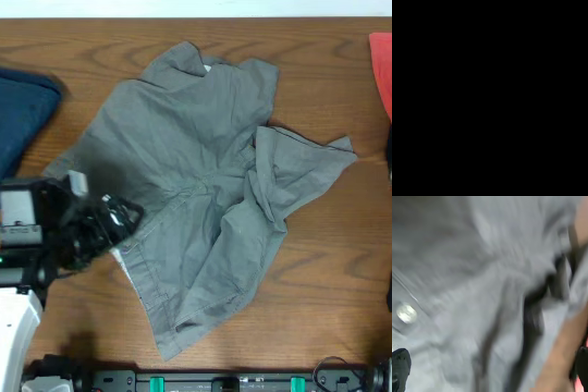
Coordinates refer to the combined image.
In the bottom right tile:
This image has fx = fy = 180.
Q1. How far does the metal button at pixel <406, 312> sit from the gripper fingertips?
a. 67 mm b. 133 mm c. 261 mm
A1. b

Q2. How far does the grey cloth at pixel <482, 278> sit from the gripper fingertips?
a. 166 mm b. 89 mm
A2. a

